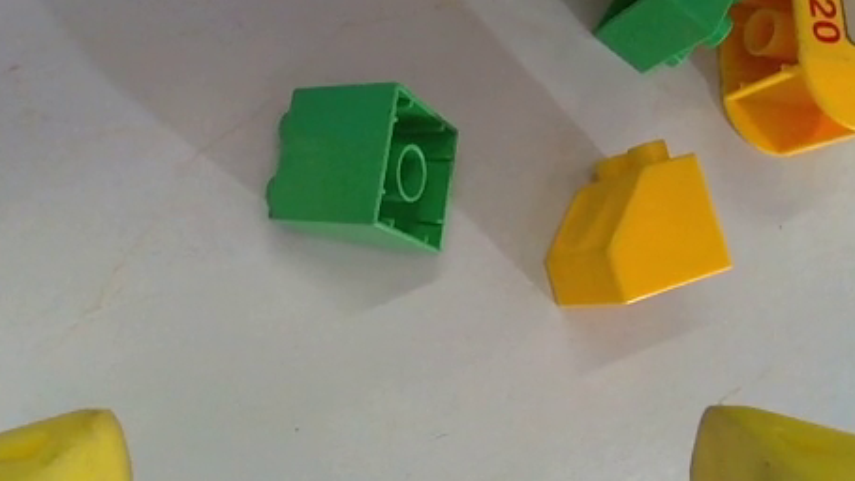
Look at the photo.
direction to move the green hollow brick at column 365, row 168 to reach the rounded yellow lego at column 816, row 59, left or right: right
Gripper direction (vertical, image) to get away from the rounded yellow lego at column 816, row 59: down.
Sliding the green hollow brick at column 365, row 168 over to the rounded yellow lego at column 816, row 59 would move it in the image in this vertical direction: up.
